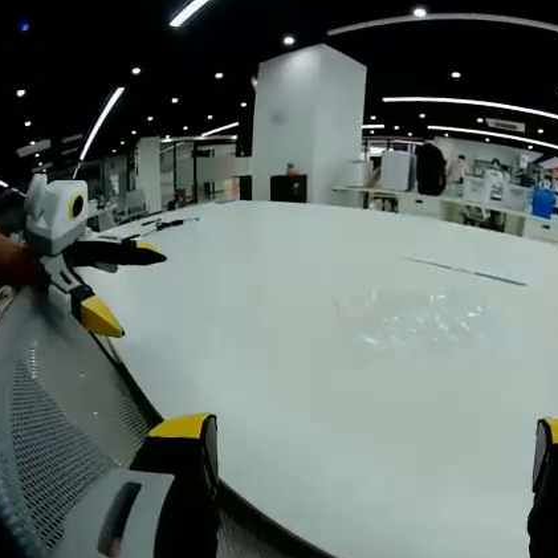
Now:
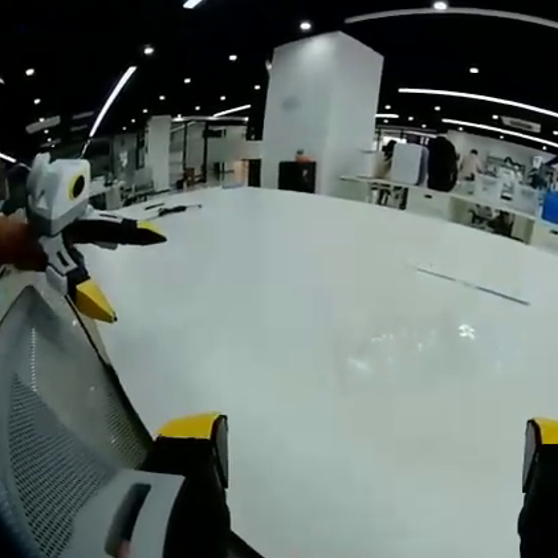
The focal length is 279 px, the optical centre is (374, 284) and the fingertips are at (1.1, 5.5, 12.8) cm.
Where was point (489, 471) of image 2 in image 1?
[497, 442]
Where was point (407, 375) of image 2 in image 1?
[413, 358]
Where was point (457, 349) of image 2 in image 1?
[459, 334]
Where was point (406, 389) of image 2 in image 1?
[413, 370]
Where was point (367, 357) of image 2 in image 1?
[369, 346]
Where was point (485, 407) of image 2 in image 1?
[493, 383]
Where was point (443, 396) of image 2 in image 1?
[451, 375]
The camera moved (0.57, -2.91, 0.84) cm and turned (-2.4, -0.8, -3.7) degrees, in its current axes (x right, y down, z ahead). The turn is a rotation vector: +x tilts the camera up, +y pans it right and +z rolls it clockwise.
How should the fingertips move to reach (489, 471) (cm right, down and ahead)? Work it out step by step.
Match in image 1: (497, 442)
Lens distortion: too large to triangulate
Depth ≈ 20.0 cm
Right of the camera ≈ 10.7 cm
Down from the camera ≈ 17.3 cm
From the fingertips = (right, down, depth) − fingertips = (10.7, 17.3, 20.0) − (1.1, 5.5, 12.8) = (9.6, 11.8, 7.2) cm
Between the fingers? no
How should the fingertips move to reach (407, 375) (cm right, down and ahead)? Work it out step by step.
Match in image 1: (413, 358)
Lens distortion: small
Corrected for the turn = (413, 358) rotated by (2.4, 0.8, 3.7) degrees = (412, 348)
Disparity in y = 348 − 375 = -27 px
Pixels from centre = 348 − 284 = 64 px
Depth = (focal length × move down − pixels from centre × move ahead) ÷ disparity = (279 × (-2.91) − 64 × 0.84) ÷ (-27) = (-811.89 − 53.76) ÷ (-27) = -865.65 ÷ (-27) = 32.1 cm
Right of the camera ≈ 4.0 cm
Down from the camera ≈ 11.0 cm
From the fingertips = (right, down, depth) − fingertips = (4.0, 11.0, 32.1) − (1.1, 5.5, 12.8) = (2.9, 5.5, 19.3) cm
Between the fingers? no
